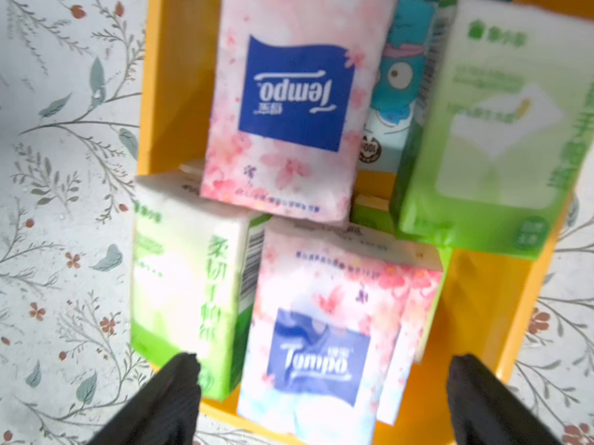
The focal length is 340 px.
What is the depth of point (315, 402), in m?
0.121
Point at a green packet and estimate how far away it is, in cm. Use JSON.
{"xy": [523, 74], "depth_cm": 9.6}
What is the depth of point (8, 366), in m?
0.266
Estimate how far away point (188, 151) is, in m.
0.157
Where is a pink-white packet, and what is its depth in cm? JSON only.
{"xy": [307, 17], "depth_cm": 10.0}
